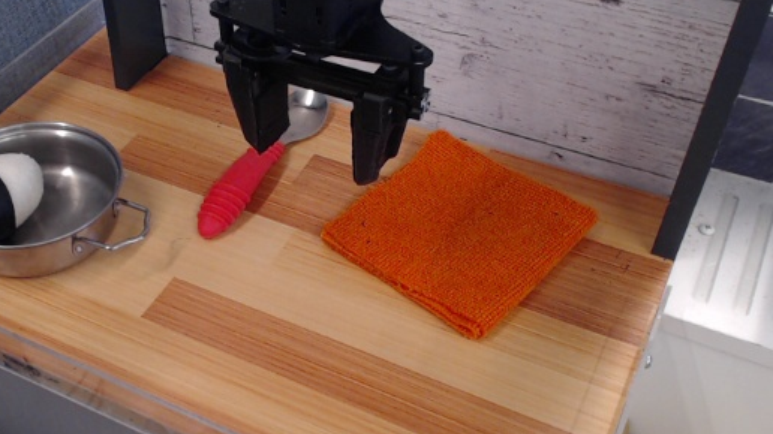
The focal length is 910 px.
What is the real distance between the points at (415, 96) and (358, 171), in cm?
4.6
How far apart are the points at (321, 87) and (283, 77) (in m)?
0.019
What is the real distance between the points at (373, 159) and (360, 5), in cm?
6.4
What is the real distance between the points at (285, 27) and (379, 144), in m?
0.062
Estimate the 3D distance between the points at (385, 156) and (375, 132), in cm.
3.5
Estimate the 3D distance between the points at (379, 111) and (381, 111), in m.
0.001
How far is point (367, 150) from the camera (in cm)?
38.7
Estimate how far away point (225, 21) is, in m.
0.401
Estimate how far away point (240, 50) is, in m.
0.398
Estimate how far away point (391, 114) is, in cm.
37.6
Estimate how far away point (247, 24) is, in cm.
38.6
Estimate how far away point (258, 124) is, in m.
0.418
